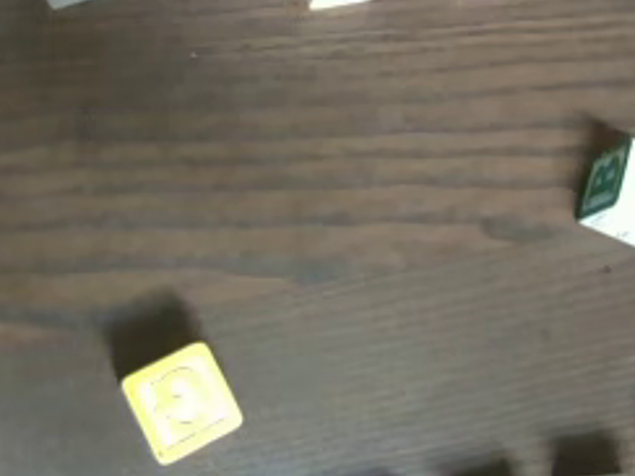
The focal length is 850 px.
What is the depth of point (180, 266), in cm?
31.1
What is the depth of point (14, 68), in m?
0.32
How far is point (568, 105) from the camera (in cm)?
35.1
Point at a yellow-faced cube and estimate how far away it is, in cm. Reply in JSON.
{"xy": [183, 407], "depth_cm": 27.1}
